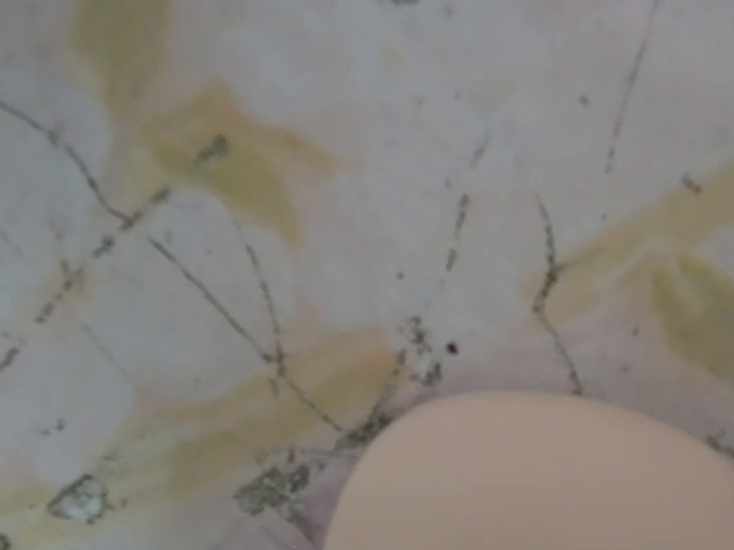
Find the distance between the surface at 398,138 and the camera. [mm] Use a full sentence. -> Measured from the camera, the surface at 398,138 is 85 mm away.
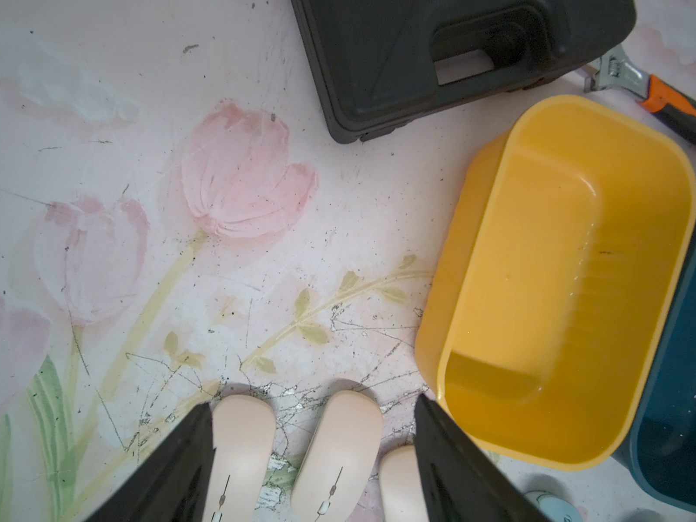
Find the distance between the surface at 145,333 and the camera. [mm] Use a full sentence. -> Measured from the camera, the surface at 145,333 is 226 mm away.
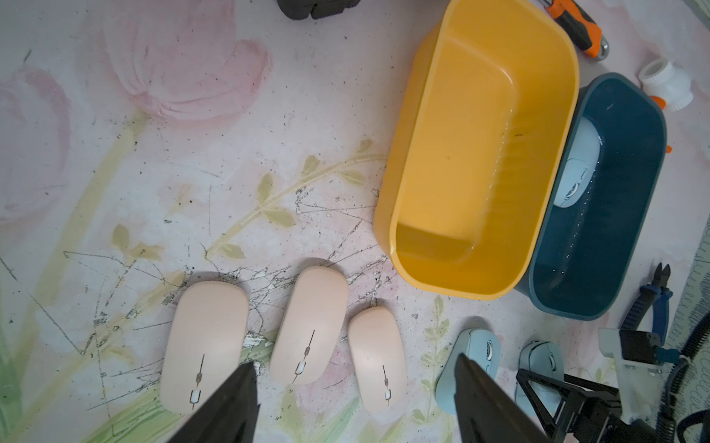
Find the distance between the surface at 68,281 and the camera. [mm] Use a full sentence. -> Measured from the camera, the surface at 68,281 is 208 mm away.
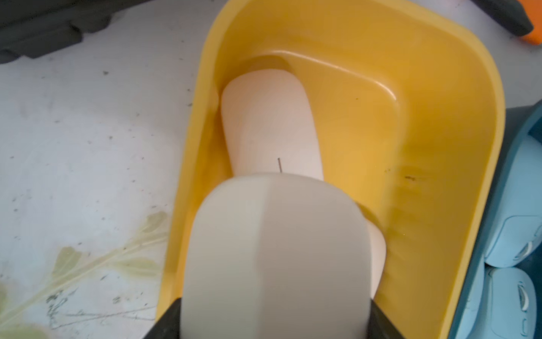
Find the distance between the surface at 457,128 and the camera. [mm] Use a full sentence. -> Measured from the camera, the surface at 457,128 is 153 mm away.
